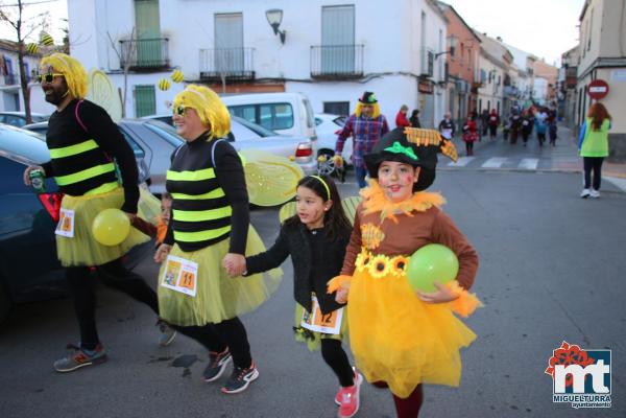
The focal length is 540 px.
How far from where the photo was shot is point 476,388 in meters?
3.12

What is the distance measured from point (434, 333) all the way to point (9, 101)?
3813cm

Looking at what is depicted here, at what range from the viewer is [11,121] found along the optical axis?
567 inches

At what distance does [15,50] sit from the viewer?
11.2m

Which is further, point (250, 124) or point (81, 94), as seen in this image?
point (250, 124)

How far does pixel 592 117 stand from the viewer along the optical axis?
902cm

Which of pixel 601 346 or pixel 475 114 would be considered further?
pixel 475 114

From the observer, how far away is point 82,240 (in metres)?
3.31

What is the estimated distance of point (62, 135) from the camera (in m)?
3.22

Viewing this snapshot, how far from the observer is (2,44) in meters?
14.5

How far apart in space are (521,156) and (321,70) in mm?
8080

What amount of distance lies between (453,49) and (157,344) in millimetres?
27811

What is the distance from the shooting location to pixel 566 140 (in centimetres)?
2483

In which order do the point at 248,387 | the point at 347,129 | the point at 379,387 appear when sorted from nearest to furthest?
the point at 379,387
the point at 248,387
the point at 347,129

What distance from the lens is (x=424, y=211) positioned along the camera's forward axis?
88.4 inches

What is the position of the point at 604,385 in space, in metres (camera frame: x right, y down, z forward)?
(1.68, 1.01, 3.08)

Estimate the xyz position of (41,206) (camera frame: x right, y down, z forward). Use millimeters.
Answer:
(-1889, -18, 3723)

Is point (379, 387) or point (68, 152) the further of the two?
point (68, 152)

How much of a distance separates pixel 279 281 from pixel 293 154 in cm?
528

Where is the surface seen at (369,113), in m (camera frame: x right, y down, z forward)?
(0.81, -1.36, 7.64)

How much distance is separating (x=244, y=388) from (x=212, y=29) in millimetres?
20065

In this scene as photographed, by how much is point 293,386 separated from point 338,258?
3.26 ft

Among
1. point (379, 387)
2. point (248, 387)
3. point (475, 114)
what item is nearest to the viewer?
point (379, 387)
